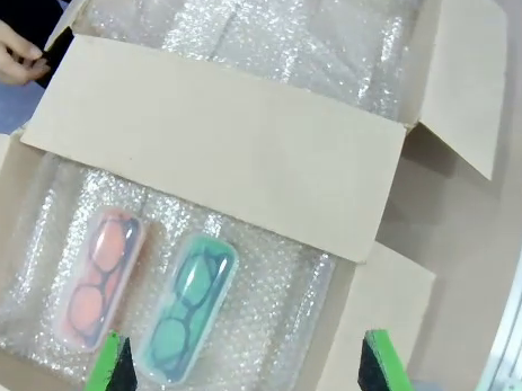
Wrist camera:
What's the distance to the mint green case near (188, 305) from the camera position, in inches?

~15.7 inches

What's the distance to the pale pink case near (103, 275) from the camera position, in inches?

~17.2 inches

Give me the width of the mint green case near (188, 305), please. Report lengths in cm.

~5.4 centimetres

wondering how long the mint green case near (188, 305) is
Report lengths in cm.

~16.1 centimetres

